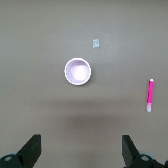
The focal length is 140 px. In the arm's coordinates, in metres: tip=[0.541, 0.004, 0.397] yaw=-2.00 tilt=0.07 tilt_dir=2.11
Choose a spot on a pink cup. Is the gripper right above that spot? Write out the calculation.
Pink cup: at (77, 71)
Where the gripper would land: (91, 87)
Offset right in the picture: about -0.054 m
Offset up in the picture: about 0.065 m
Picture right, in the arm's axes = (cos(yaw), sin(yaw)) = (cos(-2.00), sin(-2.00)) = (-0.416, -0.909)
Picture up, in the arm's axes = (-sin(yaw), cos(yaw)) = (0.909, -0.416)
Move = offset right * picture right + offset up * picture up = -0.054 * (-0.416, -0.909) + 0.065 * (0.909, -0.416) = (0.082, 0.022) m
Goal = tip + move = (0.541, 0.004) + (0.082, 0.022) = (0.623, 0.026) m
Distance to move = sqrt(0.082^2 + 0.022^2) = 0.085 m
Lined up (within 0.02 m)? 0.085 >= 0.02, so no
